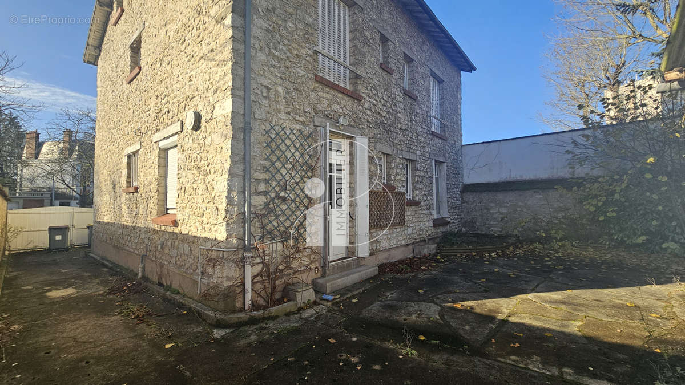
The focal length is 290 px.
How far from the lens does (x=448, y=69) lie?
1038 cm

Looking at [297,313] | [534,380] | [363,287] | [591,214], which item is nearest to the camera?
[534,380]

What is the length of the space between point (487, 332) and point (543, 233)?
726 cm

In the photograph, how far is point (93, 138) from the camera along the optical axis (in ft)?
56.7

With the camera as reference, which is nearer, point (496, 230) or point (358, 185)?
point (358, 185)

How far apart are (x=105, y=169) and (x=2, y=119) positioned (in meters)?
4.53

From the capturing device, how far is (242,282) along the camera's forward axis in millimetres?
3850

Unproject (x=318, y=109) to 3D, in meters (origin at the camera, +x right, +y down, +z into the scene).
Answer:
(-0.43, -1.48, 5.09)

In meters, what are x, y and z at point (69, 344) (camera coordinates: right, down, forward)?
(-3.12, 1.74, 3.27)

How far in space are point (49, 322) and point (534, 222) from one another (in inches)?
453

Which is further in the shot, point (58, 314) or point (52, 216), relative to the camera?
point (52, 216)

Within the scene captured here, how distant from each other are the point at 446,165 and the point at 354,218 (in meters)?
5.36

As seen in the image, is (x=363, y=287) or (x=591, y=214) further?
(x=591, y=214)

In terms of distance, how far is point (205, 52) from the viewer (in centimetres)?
441

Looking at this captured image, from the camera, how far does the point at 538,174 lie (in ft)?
31.3

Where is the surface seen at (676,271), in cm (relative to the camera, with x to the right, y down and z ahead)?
(648, 154, 555)

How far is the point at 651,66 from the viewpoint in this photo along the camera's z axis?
291 inches

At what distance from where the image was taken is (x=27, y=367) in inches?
109

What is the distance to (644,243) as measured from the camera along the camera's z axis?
713cm

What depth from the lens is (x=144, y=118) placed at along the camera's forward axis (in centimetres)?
635

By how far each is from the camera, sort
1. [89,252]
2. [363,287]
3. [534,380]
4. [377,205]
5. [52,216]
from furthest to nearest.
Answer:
[52,216] > [89,252] > [377,205] > [363,287] > [534,380]

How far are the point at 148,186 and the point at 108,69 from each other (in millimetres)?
5438

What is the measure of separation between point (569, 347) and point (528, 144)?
8657 mm
